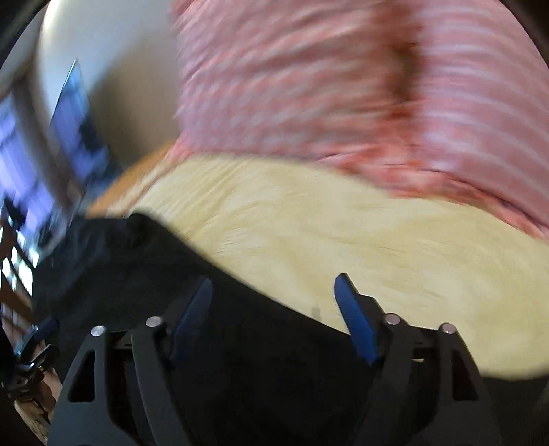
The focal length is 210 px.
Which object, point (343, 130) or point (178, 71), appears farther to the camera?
point (178, 71)

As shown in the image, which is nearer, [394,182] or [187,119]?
[394,182]

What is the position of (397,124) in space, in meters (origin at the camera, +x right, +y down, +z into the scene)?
(0.160, -0.129, 0.220)

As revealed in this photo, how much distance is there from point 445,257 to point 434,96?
24.7 centimetres

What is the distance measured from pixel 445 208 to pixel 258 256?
0.17 meters

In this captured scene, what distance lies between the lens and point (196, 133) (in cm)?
39.9

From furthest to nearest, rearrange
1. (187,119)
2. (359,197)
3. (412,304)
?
(187,119)
(359,197)
(412,304)

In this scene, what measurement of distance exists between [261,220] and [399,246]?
0.11 meters

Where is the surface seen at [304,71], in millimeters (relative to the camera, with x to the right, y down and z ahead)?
(42, -213, 238)

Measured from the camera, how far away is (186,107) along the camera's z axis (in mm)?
369

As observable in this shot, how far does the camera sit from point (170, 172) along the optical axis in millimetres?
290

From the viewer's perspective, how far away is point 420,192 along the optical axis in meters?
0.17

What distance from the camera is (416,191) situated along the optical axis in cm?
17.2

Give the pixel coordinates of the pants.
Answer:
(172, 274)

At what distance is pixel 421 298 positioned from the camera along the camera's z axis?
4.05 inches

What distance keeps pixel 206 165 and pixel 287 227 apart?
174 mm

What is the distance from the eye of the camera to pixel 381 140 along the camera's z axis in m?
0.22

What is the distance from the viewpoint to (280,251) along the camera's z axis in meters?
0.15
